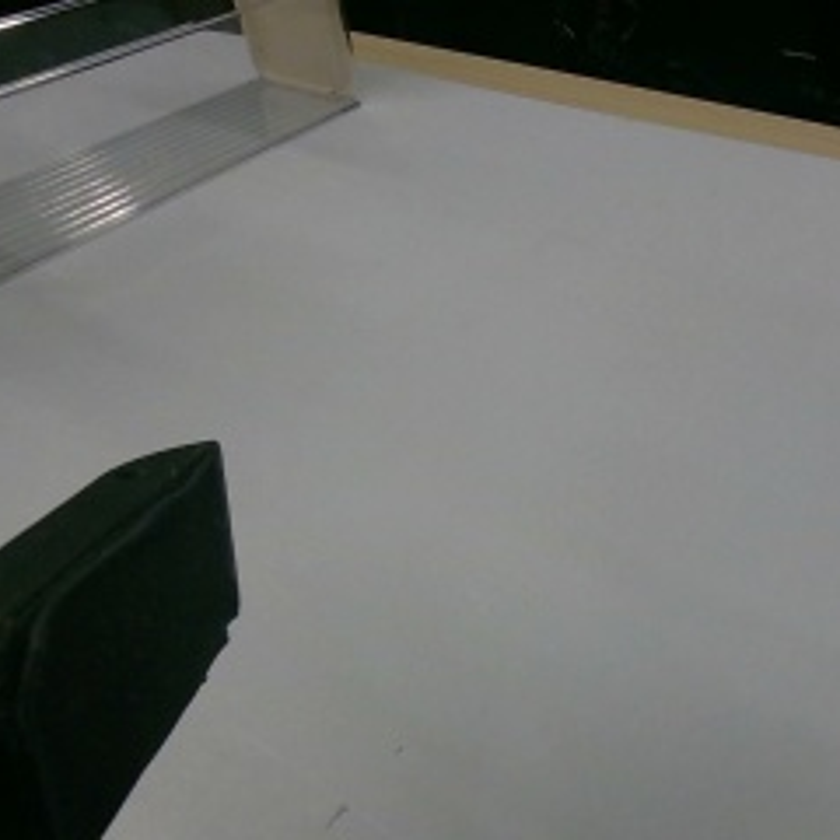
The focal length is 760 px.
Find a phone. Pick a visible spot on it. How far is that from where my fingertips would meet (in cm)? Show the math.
Where the fingertips would meet: pixel (594, 463), depth ≈ 11.2 cm
Phone: pixel (292, 40), depth ≈ 45.7 cm
Forward = object depth − fingertip depth = 45.7 − 11.2 = 34.5 cm
Right of the fingertips ≈ -15.5 cm
Down from the fingertips ≈ -23.5 cm
Distance = √(forward² + right² + down²) = √(34.5² + (-15.5)² + (-23.5)²) = 44.5 cm
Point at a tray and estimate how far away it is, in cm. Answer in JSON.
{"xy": [92, 159], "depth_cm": 37.9}
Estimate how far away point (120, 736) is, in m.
0.066
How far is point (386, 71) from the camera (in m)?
0.515
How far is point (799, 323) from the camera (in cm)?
29.9
